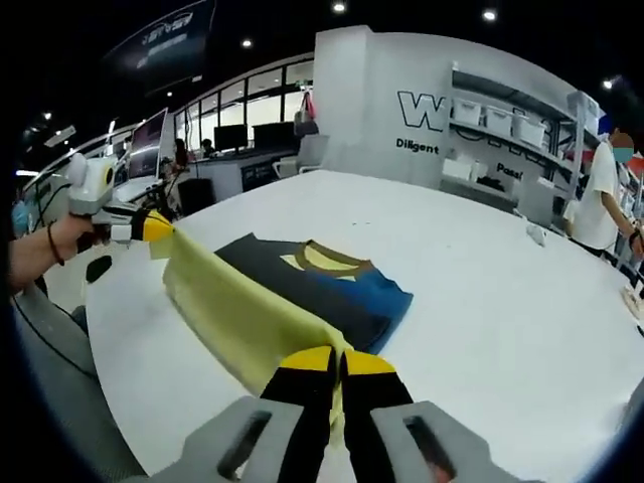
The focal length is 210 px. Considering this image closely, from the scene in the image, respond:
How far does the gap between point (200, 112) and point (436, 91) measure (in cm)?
538.2

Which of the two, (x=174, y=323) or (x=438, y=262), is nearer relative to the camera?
(x=174, y=323)

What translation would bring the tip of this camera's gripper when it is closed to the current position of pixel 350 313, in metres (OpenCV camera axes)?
(0.009, 0.021, 0.128)

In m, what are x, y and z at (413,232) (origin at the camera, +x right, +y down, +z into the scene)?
(0.186, -0.045, 0.479)

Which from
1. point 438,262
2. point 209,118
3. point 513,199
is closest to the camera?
point 438,262

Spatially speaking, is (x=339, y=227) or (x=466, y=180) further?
(x=466, y=180)

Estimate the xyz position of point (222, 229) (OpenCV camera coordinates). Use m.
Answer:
(-0.270, -0.053, 0.463)

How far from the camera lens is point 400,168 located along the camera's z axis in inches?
40.69

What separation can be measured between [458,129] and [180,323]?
2.776 m

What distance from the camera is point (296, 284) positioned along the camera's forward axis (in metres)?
0.304

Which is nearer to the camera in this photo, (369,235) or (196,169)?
(369,235)

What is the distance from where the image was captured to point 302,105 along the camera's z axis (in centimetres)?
216.9

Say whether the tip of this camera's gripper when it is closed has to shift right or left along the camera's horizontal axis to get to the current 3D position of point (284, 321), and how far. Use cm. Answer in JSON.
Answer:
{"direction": "left", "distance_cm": 4.4}

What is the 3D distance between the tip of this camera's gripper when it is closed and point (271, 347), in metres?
0.060

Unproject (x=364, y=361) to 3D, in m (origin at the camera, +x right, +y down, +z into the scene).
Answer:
(0.014, 0.053, 0.091)

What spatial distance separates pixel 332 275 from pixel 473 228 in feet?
1.569

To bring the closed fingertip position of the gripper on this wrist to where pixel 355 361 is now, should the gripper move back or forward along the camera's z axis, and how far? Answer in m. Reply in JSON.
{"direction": "back", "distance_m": 0.036}

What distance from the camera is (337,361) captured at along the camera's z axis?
10.3 cm

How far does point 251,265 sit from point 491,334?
38.8 centimetres

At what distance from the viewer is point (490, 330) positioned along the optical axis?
227 millimetres

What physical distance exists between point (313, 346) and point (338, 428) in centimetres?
9.3

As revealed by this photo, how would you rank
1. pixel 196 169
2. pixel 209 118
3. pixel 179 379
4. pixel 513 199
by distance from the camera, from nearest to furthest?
pixel 179 379 → pixel 513 199 → pixel 196 169 → pixel 209 118

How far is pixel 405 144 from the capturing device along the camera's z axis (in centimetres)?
225.3

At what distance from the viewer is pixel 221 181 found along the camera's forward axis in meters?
2.055

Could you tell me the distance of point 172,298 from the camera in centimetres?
25.9

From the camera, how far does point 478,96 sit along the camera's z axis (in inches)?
59.58

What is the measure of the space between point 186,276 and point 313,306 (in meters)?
0.168
